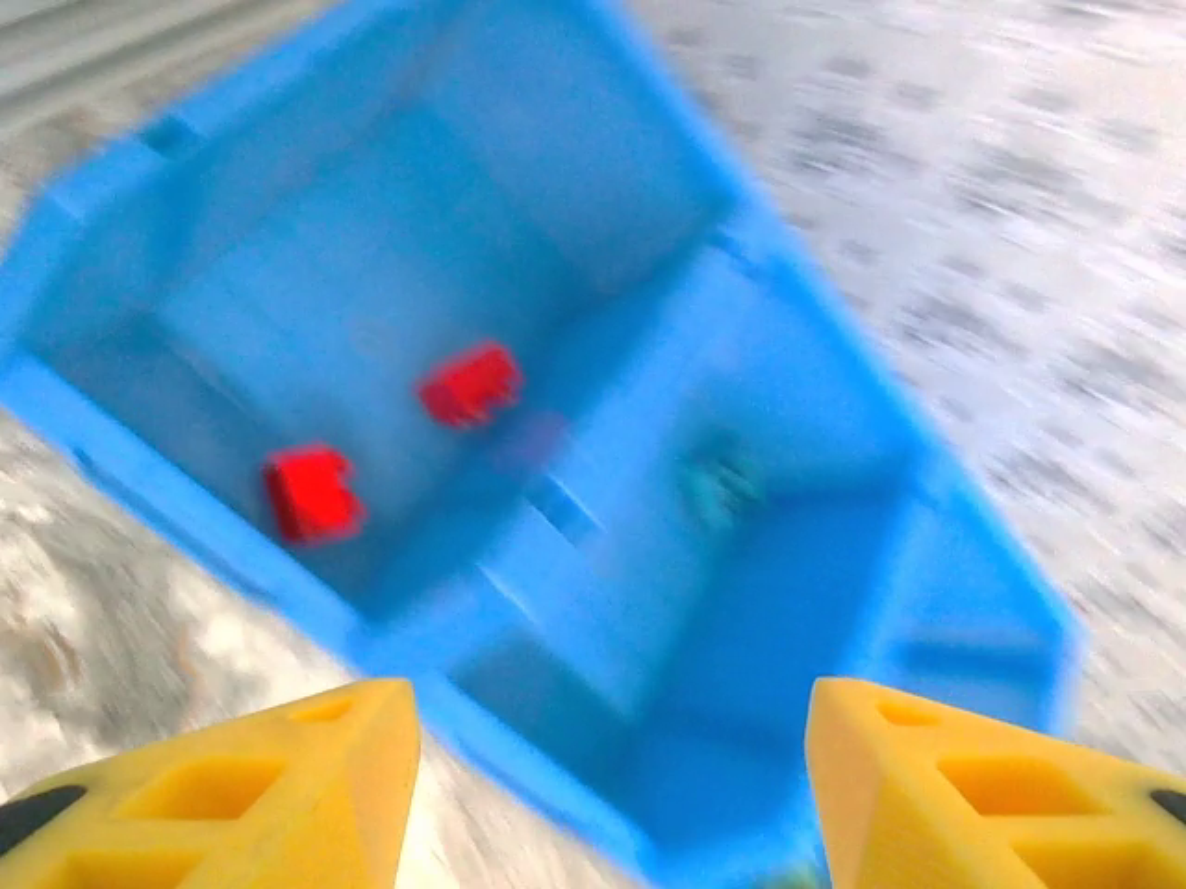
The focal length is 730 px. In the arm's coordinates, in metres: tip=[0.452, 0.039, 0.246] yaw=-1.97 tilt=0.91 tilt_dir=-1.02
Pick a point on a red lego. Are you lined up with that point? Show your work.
Red lego: pixel (315, 504)
Spot straight below the gripper: (254, 660)
Error right in the image: about 0.008 m
Error up in the image: about 0.055 m
Image right, in the arm's axes = (cos(yaw), sin(yaw)) = (cos(-1.97), sin(-1.97)) = (-0.389, -0.921)
Image up, in the arm's axes = (-sin(yaw), cos(yaw)) = (0.921, -0.389)
Move = error right * image right + error up * image up = 0.008 * (-0.389, -0.921) + 0.055 * (0.921, -0.389) = (0.048, -0.029) m
New position = tip + move = (0.452, 0.039) + (0.048, -0.029) = (0.500, 0.010) m
Distance to move = sqrt(0.048^2 + (-0.029)^2) = 0.056 m
Lined up (within 0.02 m)? 0.056 >= 0.02, so no
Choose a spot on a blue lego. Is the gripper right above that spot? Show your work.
Blue lego: pixel (710, 517)
Spot straight below the gripper: (254, 660)
Error right in the image: about 0.223 m
Error up in the image: about 0.071 m
Image right, in the arm's axes = (cos(yaw), sin(yaw)) = (cos(-1.97), sin(-1.97)) = (-0.389, -0.921)
Image up, in the arm's axes = (-sin(yaw), cos(yaw)) = (0.921, -0.389)
Move = error right * image right + error up * image up = 0.223 * (-0.389, -0.921) + 0.071 * (0.921, -0.389) = (-0.021, -0.233) m
New position = tip + move = (0.452, 0.039) + (-0.021, -0.233) = (0.431, -0.194) m
Distance to move = sqrt((-0.021)^2 + (-0.233)^2) = 0.234 m
Lined up (within 0.02 m)? 0.234 >= 0.02, so no
